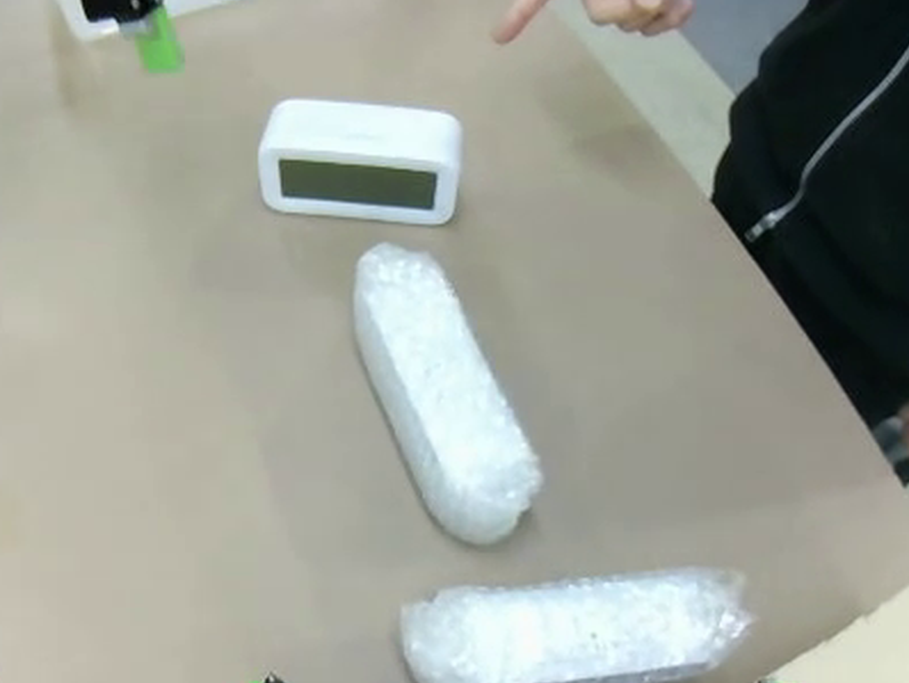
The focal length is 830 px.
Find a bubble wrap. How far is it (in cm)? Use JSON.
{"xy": [469, 455], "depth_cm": 42.8}
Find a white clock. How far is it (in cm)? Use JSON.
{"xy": [343, 158], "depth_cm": 51.5}
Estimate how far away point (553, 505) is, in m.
0.504
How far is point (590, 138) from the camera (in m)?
0.632
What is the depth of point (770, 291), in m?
0.594
